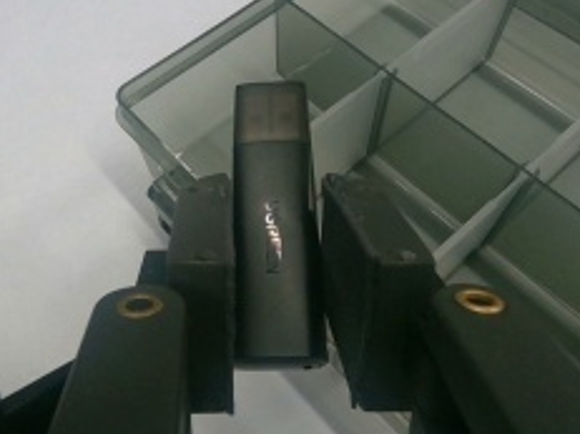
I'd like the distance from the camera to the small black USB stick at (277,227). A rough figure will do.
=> 10 cm.
